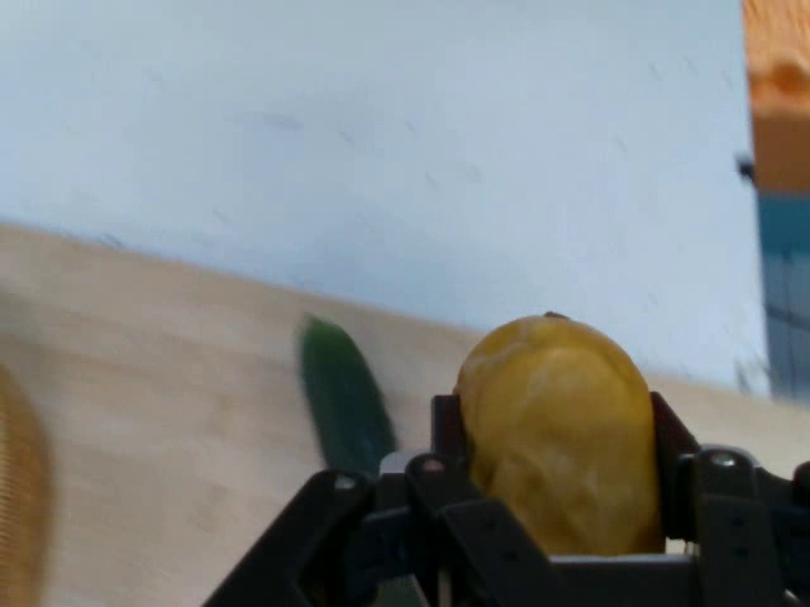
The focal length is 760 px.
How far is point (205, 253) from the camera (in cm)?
48.2
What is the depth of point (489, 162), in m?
0.48
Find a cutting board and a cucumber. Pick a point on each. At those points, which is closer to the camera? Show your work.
Cutting board: at (156, 366), depth ≈ 43.8 cm
Cucumber: at (344, 397), depth ≈ 38.1 cm
Depths: 38.1 < 43.8
Answer: cucumber
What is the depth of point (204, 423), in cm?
42.2
